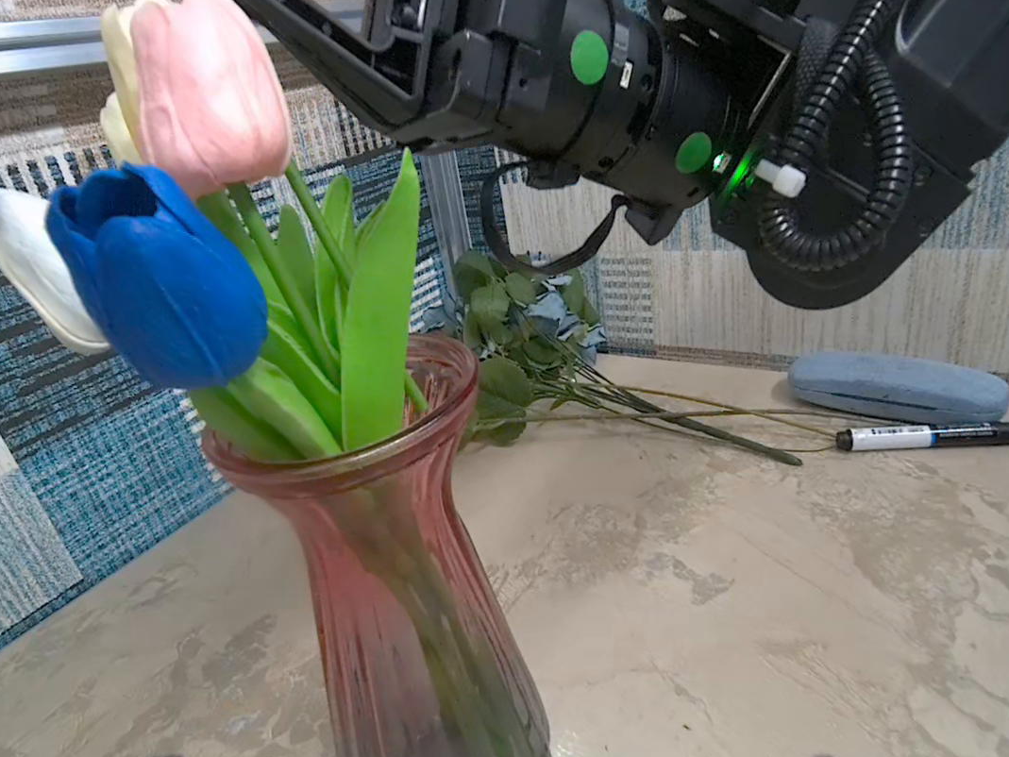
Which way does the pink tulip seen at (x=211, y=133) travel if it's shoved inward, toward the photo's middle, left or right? right
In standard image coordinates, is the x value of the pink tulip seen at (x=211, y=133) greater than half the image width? no
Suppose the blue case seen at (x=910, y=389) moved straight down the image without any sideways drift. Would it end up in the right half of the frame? yes
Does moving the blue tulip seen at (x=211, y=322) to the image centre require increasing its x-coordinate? yes
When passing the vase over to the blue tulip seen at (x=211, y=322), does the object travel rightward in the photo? no
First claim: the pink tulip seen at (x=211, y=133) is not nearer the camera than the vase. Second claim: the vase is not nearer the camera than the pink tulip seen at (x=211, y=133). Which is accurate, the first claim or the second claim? the second claim
